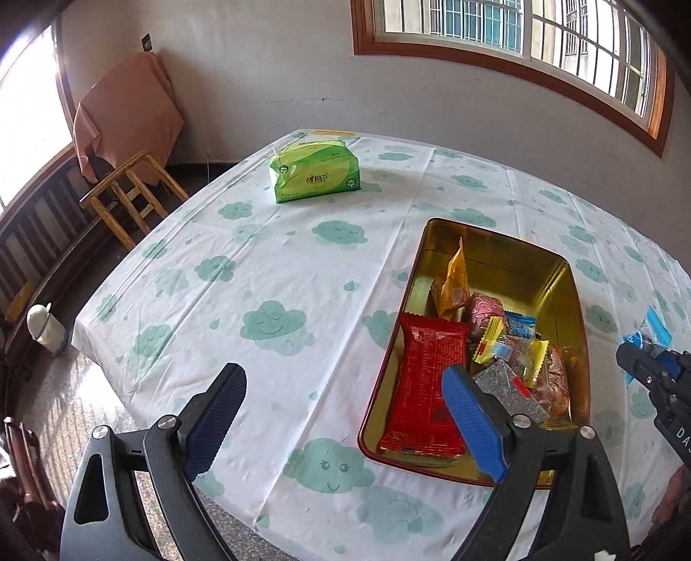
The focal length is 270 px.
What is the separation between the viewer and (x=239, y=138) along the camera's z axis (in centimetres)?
149.6

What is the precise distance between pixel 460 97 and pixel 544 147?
1.412 feet

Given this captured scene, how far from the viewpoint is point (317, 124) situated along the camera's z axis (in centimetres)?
122.7

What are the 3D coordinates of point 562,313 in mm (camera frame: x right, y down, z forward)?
(235, 22, 215)

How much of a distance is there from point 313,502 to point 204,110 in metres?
2.182

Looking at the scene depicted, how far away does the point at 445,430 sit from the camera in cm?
15.6

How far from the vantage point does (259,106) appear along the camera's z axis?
125.8 centimetres

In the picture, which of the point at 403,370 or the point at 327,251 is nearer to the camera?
the point at 403,370

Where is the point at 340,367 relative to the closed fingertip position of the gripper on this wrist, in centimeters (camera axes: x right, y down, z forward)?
(-0.3, 2.9, 9.4)

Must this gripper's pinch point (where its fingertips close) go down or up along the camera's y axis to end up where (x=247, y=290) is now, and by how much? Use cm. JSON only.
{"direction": "up", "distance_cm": 3.8}

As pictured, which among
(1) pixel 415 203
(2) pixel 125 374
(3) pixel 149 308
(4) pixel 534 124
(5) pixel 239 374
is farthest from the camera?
(4) pixel 534 124

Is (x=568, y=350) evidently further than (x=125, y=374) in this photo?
No

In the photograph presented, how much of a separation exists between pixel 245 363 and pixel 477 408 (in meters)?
0.207

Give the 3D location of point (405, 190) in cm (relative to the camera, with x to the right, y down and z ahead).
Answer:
(9.9, -16.5, 39.4)

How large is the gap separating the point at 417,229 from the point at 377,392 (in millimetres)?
237

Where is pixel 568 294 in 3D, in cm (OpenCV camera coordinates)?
(23.6, 0.1, 20.7)

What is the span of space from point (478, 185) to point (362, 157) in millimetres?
232

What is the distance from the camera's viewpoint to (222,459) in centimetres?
17.3

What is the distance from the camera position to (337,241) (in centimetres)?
32.4

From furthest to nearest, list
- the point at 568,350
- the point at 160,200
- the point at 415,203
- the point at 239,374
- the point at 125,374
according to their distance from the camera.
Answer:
the point at 160,200, the point at 415,203, the point at 125,374, the point at 568,350, the point at 239,374

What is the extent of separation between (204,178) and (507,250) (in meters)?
2.282

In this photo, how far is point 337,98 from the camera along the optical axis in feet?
3.520

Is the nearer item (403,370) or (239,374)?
(239,374)

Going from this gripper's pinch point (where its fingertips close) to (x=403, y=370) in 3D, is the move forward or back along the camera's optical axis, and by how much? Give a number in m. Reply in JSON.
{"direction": "forward", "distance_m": 0.053}

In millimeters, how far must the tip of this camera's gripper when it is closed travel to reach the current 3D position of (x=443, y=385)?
50

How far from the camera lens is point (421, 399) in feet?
0.557

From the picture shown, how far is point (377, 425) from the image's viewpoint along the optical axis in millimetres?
159
